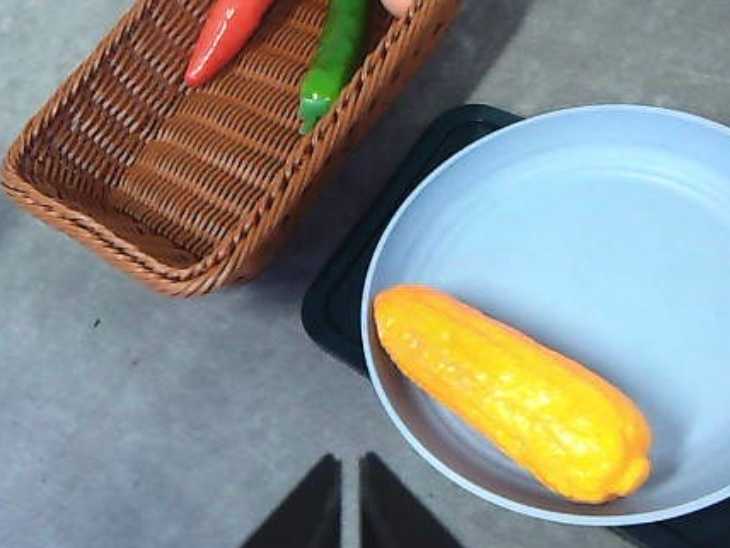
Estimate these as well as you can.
Operator: The light-blue plate or the corn: which one is farther away from the camera?
Robot: The light-blue plate is the farther one.
Operator: Could you tell me the width of the corn?
Robot: Probably around 4.3 cm.
Operator: Actual length of the corn, please.
Robot: It's about 13.7 cm long.
